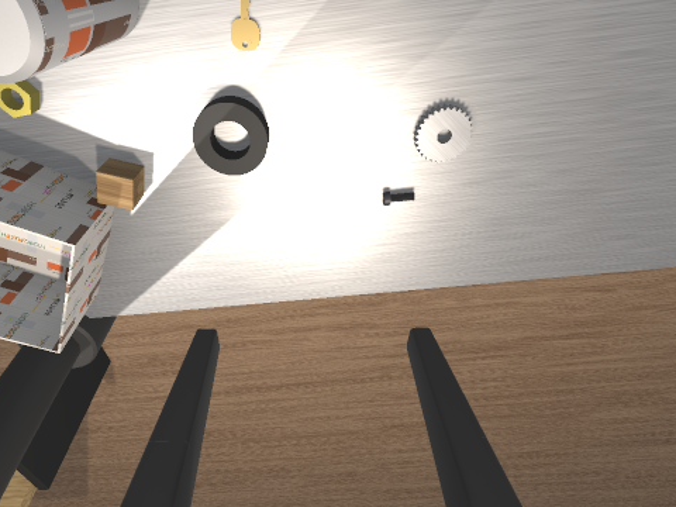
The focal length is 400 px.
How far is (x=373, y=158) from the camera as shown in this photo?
13.92 inches

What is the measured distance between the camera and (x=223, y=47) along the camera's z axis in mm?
292

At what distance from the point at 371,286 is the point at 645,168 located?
270mm

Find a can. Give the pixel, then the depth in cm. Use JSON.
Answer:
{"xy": [23, 33], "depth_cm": 16.4}

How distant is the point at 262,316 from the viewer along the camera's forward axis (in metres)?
1.535

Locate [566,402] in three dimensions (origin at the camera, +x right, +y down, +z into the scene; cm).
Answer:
(107.7, 70.3, 198.9)

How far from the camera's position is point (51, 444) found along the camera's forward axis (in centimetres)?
124.8

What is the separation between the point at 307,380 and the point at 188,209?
5.067 feet

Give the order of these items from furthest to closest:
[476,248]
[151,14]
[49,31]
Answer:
[476,248], [151,14], [49,31]

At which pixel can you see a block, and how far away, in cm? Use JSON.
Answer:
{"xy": [120, 183], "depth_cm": 31.8}

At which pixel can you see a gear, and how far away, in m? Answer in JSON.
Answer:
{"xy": [440, 123], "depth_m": 0.329}

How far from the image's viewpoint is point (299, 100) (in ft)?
1.048

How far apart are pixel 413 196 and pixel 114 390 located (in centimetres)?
188.5

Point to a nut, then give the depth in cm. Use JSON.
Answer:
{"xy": [11, 103], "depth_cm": 29.6}

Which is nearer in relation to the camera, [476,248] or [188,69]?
[188,69]

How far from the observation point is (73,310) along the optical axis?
34.7cm

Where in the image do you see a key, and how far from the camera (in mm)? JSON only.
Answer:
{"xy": [245, 30], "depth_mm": 285}

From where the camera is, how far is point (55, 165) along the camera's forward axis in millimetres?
334

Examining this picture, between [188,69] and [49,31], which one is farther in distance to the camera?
[188,69]

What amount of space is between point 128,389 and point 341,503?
1571 mm

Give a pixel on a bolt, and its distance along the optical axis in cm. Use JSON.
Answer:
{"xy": [396, 197], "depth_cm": 36.8}

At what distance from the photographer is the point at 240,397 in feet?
6.020

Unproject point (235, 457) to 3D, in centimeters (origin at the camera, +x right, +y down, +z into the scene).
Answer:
(-55.9, 110.5, 214.5)
